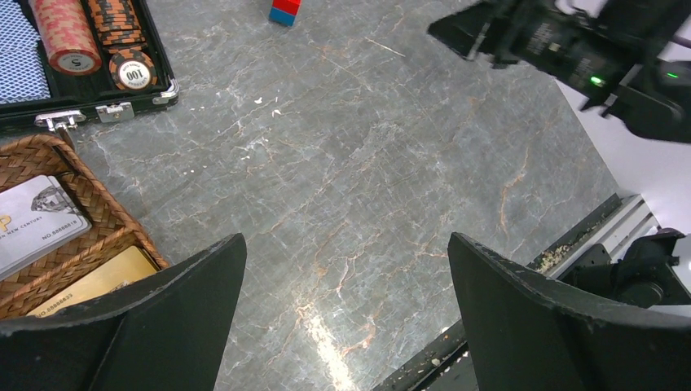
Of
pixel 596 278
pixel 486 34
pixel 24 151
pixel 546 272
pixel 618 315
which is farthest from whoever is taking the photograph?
pixel 546 272

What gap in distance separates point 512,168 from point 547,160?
0.091 meters

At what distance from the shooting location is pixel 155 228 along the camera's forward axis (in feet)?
1.105

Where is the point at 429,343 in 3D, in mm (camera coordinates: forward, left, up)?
(417, -92, -173)

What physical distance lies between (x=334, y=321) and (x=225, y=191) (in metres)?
0.181

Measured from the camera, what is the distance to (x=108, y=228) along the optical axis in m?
0.310

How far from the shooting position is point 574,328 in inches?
2.61

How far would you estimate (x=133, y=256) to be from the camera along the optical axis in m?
0.298

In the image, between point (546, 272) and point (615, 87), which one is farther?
point (546, 272)

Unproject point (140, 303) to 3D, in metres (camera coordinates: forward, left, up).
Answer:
(0.078, 0.047, -0.024)

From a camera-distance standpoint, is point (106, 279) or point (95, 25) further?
point (95, 25)

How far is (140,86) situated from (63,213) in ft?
0.464

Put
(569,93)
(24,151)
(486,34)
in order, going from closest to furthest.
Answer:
(24,151), (486,34), (569,93)

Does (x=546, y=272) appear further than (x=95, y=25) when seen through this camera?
Yes

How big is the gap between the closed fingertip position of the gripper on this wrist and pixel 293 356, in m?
0.253

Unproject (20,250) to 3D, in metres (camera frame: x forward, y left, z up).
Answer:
(0.271, 0.256, -0.041)

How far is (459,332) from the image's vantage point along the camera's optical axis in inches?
17.41

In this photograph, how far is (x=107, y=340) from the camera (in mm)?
64

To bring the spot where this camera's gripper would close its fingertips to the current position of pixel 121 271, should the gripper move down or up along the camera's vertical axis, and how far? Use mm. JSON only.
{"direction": "down", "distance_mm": 44}

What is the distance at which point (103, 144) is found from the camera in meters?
0.341

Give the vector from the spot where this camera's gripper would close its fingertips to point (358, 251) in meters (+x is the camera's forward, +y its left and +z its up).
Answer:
(0.266, -0.010, -0.045)

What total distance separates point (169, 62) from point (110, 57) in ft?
0.171

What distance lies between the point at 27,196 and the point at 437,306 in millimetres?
423

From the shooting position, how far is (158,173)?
1.158 feet

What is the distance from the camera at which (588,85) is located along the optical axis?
0.352m

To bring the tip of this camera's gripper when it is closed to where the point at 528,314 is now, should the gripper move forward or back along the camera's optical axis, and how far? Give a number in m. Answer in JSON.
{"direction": "back", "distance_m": 0.066}

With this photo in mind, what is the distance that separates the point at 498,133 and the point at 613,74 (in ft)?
0.819
